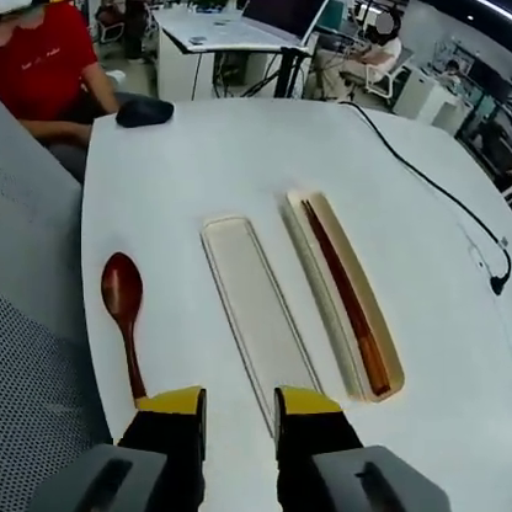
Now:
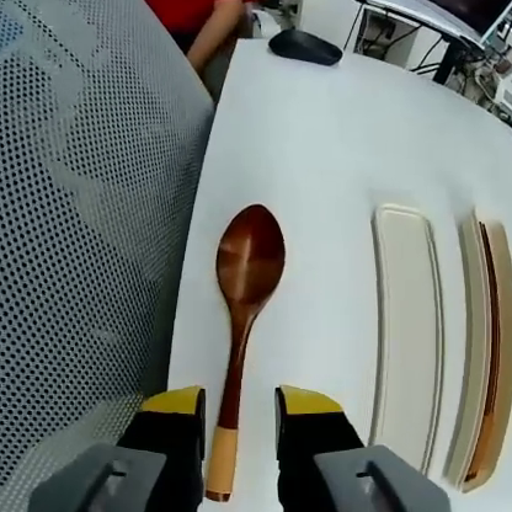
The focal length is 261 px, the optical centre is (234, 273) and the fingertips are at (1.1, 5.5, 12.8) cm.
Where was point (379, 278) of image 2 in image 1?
[213, 275]
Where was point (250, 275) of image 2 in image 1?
[121, 299]
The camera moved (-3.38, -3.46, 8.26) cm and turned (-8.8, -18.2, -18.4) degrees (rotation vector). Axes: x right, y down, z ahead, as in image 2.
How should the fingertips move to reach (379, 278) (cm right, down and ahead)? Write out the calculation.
Match in image 1: (213, 275)
Lens distortion: too large to triangulate
Estimated depth ≈ 15.7 cm
Right of the camera ≈ 9.8 cm
Down from the camera ≈ 0.3 cm
From the fingertips = (right, down, depth) - fingertips = (9.8, 0.3, 15.7) - (1.1, 5.5, 12.8) = (8.7, -5.2, 2.9) cm
Between the fingers? no
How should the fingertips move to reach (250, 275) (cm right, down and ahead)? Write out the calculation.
Match in image 1: (121, 299)
Lens distortion: small
With the camera's turn undone = (121, 299) rotated by (8.8, 18.2, 18.4) degrees = (213, 237)
Disparity in y = 237 - 275 = -38 px
Pixels from centre = 237 - 273 = -36 px
Depth = (focal length × move down - pixels from centre × move ahead) / disparity = (261 × (-3.46) - (-36) × 8.26) / (-38) = (-903.06 - (-297.36)) / (-38) = -605.7 / (-38) = 15.9 cm
Right of the camera = (x - centre x) × depth / focal length = (250 - 234) × 15.9 / 261 = 1.0 cm
Down from the camera = (y - centre y) × depth / focal length = (275 - 273) × 15.9 / 261 = 0.1 cm
From the fingertips = (right, down, depth) - fingertips = (1.0, 0.1, 15.9) - (1.1, 5.5, 12.8) = (-0.1, -5.4, 3.1) cm
Between the fingers? no
